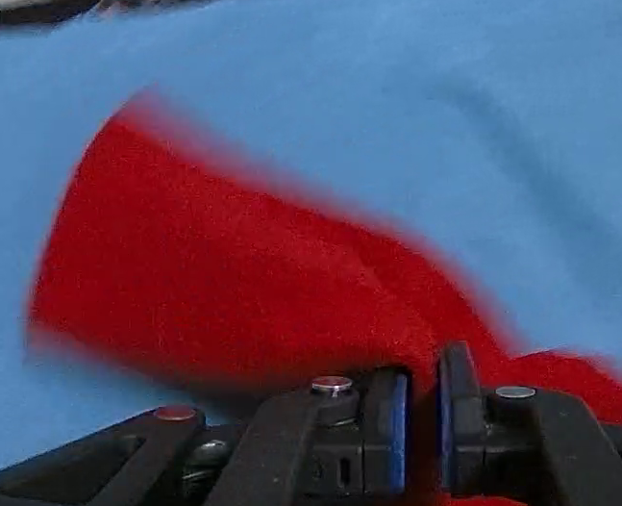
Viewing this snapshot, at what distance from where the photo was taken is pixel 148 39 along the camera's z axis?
25.9 cm

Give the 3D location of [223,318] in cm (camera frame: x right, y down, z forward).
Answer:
(-2.0, 1.5, 16.1)

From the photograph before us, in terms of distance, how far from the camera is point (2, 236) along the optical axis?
19.2 cm

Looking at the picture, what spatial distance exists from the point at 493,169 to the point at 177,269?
0.500ft

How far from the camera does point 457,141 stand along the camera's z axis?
276 mm

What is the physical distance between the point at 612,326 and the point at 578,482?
186 mm

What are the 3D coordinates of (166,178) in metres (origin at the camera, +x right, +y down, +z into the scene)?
(-0.038, -0.019, 0.182)

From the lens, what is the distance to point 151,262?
0.171 metres

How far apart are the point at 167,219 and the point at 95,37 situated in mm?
116

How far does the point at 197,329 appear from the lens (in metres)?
0.162

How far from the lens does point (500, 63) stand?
0.318 m

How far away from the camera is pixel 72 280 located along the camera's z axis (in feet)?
0.564

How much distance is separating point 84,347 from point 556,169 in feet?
0.659

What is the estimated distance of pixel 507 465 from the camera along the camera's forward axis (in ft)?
0.328

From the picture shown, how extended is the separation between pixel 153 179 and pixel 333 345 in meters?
0.068

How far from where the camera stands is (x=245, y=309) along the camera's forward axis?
160 millimetres

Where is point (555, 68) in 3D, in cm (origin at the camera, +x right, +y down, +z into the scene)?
(12.3, -9.4, 34.0)
